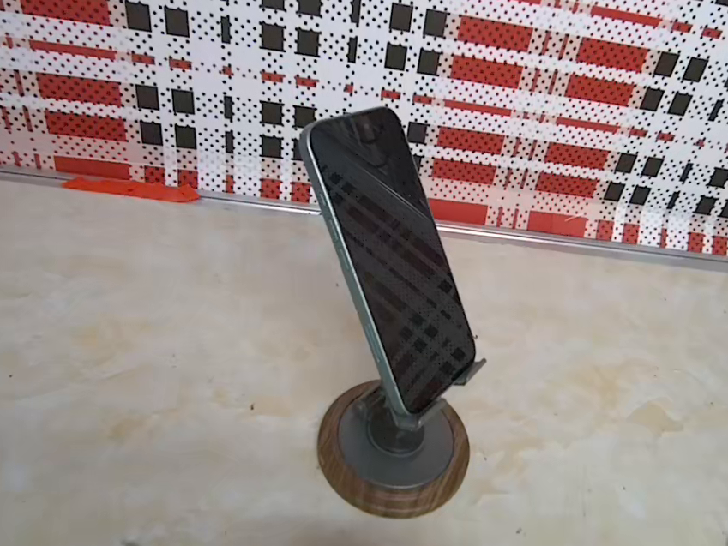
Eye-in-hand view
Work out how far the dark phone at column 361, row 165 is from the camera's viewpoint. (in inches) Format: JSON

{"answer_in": 11.5}

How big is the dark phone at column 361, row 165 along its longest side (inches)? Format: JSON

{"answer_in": 5.7}

